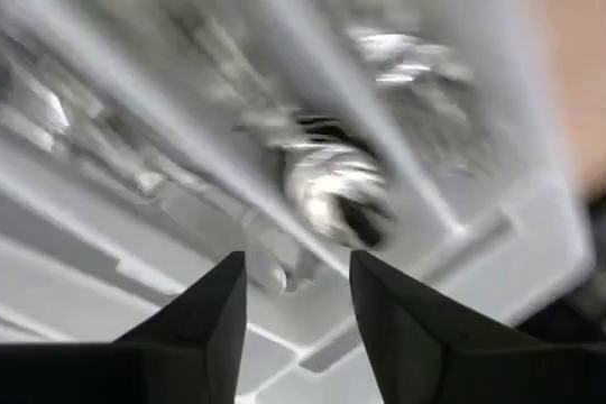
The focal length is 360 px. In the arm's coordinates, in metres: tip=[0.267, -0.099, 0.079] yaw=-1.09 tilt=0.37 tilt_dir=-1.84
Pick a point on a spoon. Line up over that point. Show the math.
Spoon: at (332, 185)
Where the gripper would land: (246, 167)
Error right in the picture: about 0.039 m
Error up in the picture: about -0.010 m
Picture right, in the arm's axes = (cos(yaw), sin(yaw)) = (cos(-1.09), sin(-1.09)) = (0.462, -0.887)
Picture up, in the arm's axes = (-sin(yaw), cos(yaw)) = (0.887, 0.462)
Move = error right * picture right + error up * picture up = 0.039 * (0.462, -0.887) + (-0.010) * (0.887, 0.462) = (0.009, -0.039) m
Target = tip + move = (0.267, -0.099) + (0.009, -0.039) = (0.276, -0.138) m
Distance to move = sqrt(0.009^2 + (-0.039)^2) = 0.040 m
Lined up before the move (within 0.02 m)? 0.040 >= 0.02, so no
